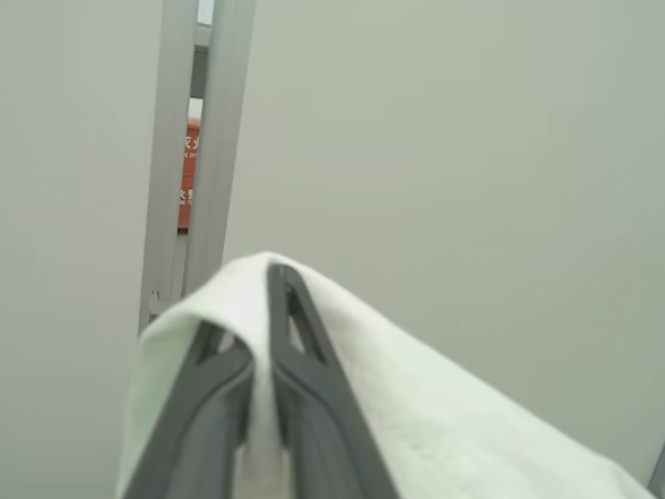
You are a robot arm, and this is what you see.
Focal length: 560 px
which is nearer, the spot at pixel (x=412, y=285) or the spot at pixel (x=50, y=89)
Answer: spot at pixel (x=50, y=89)
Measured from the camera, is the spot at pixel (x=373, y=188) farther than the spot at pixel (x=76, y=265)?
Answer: yep
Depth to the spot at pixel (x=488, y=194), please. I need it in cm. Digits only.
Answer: 70.2
